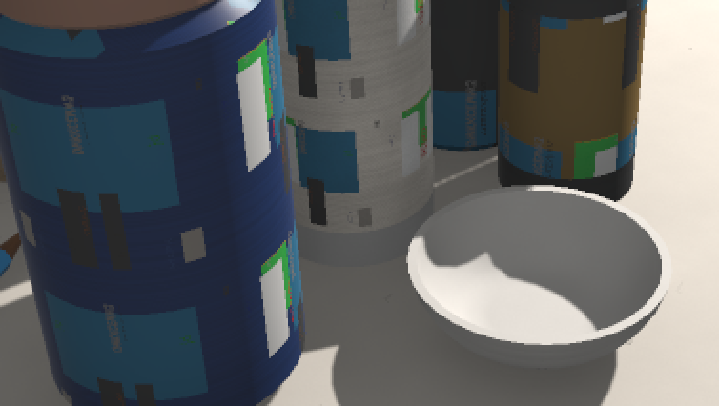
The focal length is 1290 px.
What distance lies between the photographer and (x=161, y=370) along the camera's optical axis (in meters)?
0.372

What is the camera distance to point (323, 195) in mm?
441

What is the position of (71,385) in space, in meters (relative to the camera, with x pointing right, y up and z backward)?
(-0.087, -0.055, -0.390)

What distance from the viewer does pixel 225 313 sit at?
14.49 inches

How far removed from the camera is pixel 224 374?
0.379m

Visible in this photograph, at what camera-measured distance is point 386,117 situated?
0.425 metres

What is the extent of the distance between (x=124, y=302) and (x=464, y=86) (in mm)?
185

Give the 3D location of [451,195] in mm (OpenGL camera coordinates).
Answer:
(35, 3, -490)

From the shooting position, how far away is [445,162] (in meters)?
0.509

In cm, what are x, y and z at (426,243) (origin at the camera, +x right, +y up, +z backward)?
(2.2, -1.3, -42.6)

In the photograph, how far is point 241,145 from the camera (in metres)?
0.345

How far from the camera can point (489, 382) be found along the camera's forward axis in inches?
15.95

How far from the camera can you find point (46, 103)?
12.77 inches
